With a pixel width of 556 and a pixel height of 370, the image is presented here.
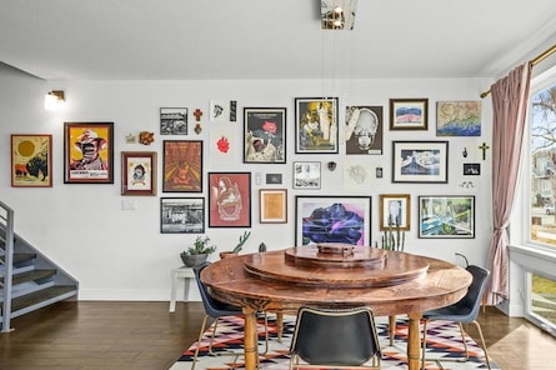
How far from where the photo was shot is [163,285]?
5.13 m

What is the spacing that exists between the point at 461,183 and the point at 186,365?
3.49 meters

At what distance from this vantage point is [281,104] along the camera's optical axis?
16.4ft

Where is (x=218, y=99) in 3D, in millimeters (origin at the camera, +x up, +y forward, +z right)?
(1022, 5091, -700)

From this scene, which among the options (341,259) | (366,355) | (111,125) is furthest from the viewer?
(111,125)

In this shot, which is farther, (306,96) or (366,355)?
(306,96)

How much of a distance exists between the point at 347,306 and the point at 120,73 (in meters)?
4.02

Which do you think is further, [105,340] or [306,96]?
[306,96]

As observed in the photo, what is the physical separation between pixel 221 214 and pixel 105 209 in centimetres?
141

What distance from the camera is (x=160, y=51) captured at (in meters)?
4.21

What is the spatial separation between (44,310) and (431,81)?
513cm

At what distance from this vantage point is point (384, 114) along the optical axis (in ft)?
15.8

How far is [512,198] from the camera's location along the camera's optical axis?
4.01m

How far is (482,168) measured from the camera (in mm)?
4635

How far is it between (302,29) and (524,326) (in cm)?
348

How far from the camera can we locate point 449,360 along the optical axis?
3.05 meters

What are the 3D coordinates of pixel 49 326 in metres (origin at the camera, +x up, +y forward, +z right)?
(-1.38, 4.26, -2.20)

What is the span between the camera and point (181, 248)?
511 cm

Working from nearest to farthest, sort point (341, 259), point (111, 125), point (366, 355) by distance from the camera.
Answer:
1. point (366, 355)
2. point (341, 259)
3. point (111, 125)

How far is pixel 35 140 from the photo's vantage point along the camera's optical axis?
17.5ft

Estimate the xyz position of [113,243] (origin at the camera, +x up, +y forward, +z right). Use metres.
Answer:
(-0.70, 5.22, -1.97)

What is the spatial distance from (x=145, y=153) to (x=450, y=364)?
3990 mm

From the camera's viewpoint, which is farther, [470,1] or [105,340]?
[105,340]
